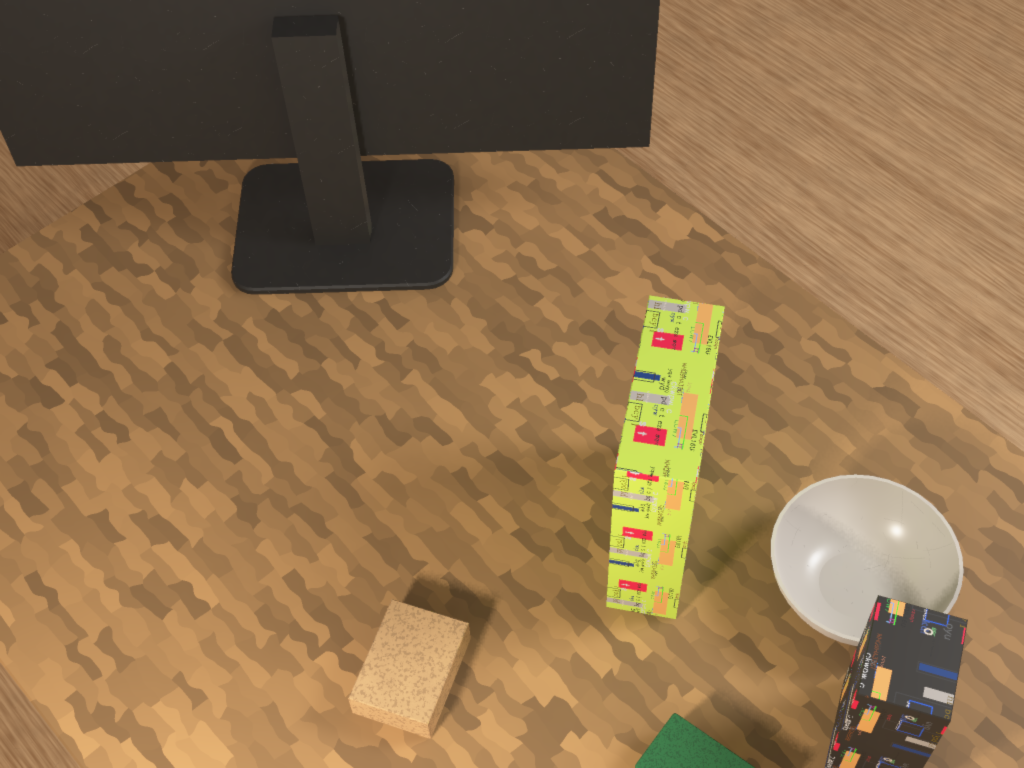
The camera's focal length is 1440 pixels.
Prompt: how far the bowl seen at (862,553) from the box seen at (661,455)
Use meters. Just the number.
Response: 0.29

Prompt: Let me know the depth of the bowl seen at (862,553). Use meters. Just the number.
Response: 1.23

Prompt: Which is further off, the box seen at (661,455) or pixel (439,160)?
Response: pixel (439,160)

